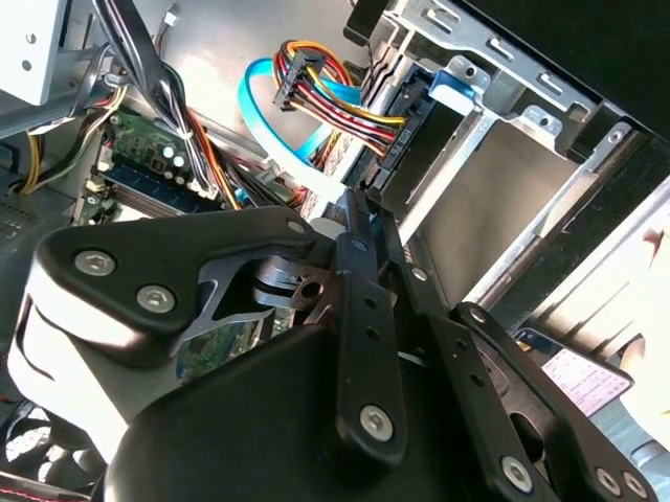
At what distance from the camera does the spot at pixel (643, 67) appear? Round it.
13 centimetres

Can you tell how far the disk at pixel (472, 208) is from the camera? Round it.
27 centimetres

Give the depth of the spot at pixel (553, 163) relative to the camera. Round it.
20 centimetres

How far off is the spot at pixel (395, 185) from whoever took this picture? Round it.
18 centimetres

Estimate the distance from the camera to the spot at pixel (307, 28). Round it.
29 centimetres

